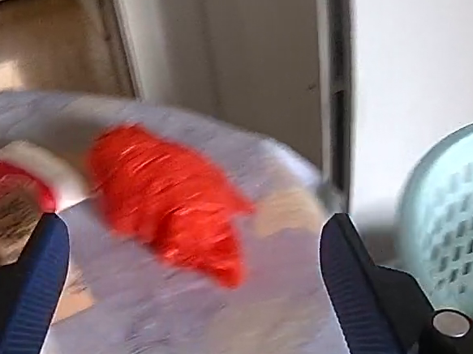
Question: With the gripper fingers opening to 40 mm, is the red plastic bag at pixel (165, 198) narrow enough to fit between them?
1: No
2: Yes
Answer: 1

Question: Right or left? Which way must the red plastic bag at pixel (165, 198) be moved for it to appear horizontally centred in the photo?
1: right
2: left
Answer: 1

